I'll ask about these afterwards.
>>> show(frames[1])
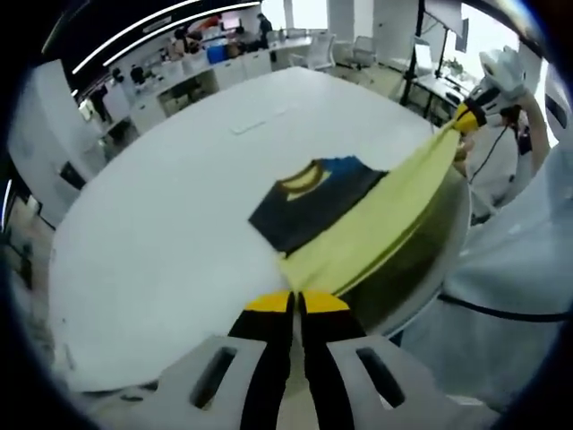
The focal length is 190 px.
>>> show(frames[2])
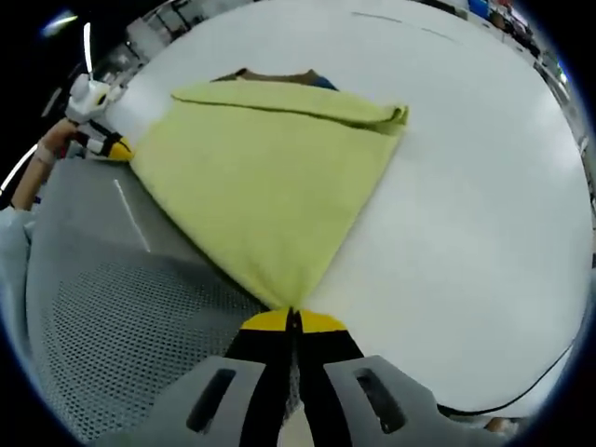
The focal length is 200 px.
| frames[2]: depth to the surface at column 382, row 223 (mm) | 119 |
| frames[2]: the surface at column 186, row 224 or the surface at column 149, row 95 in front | surface at column 186, row 224 |
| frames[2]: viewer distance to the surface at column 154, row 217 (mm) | 183 |
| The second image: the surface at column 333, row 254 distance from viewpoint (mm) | 117 |
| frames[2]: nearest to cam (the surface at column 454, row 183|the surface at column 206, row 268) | surface at column 454, row 183 |
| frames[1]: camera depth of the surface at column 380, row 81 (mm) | 2824 |
